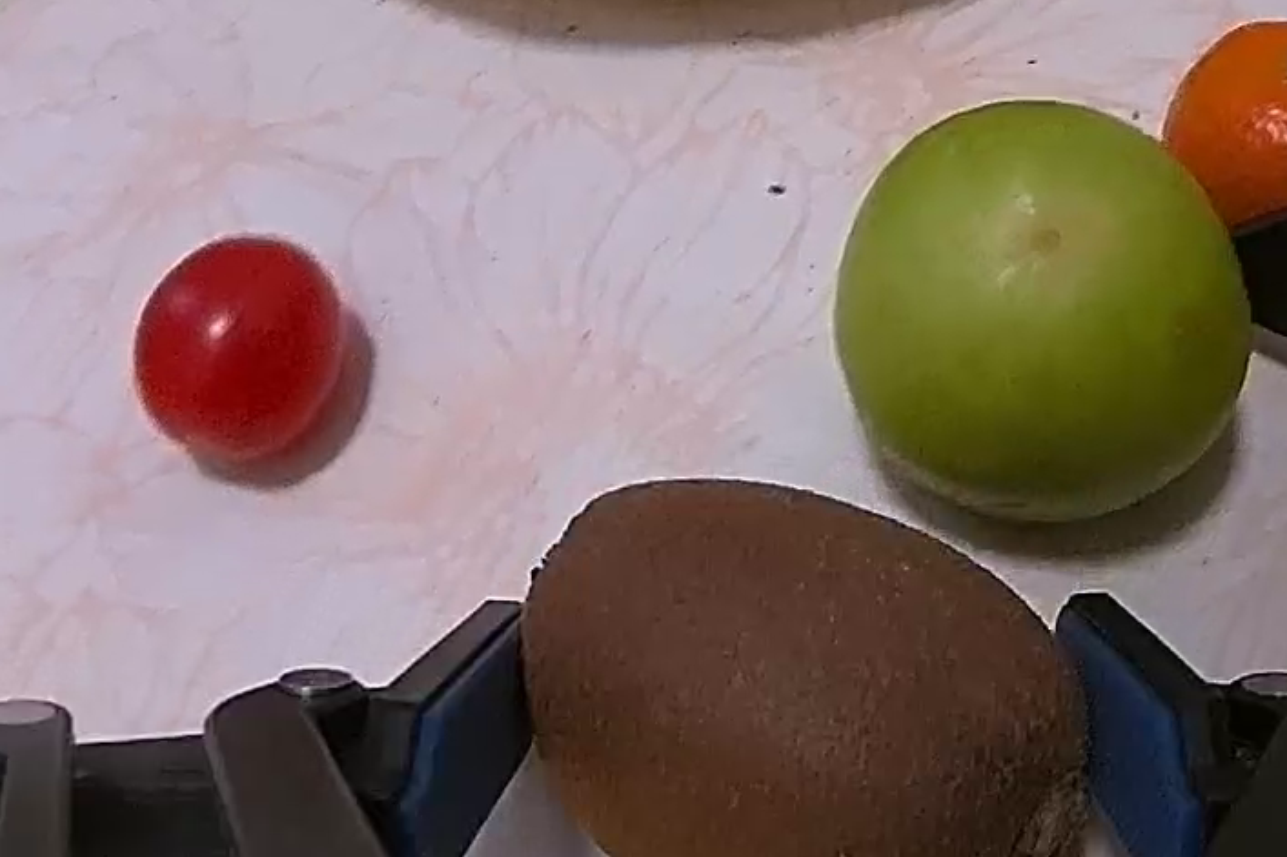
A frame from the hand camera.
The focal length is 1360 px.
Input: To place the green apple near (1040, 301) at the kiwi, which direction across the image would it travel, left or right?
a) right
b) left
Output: b
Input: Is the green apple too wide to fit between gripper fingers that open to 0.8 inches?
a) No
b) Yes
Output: b
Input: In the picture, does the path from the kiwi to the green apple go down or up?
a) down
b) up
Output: b
